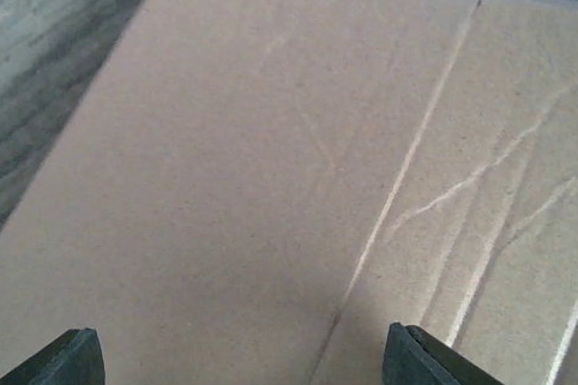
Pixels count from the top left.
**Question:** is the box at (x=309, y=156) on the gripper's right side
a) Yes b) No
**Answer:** a)

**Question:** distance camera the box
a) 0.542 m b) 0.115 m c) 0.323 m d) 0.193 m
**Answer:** b)

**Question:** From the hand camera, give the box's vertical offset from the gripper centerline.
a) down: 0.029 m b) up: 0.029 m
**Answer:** b)

